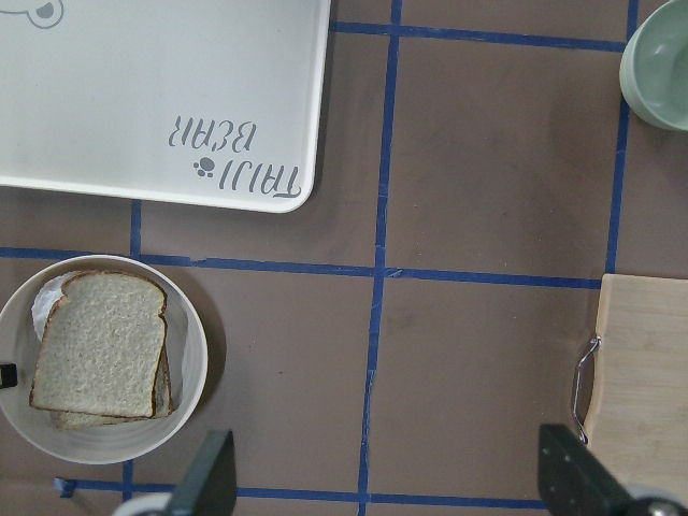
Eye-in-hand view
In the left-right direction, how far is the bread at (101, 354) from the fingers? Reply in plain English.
The lateral offset of the bread at (101, 354) from the gripper fingertips is 9.6 inches left.

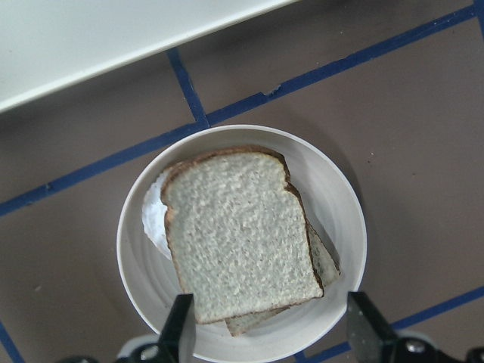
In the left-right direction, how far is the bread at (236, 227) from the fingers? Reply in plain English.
The lateral offset of the bread at (236, 227) from the gripper fingertips is 0.7 inches left.

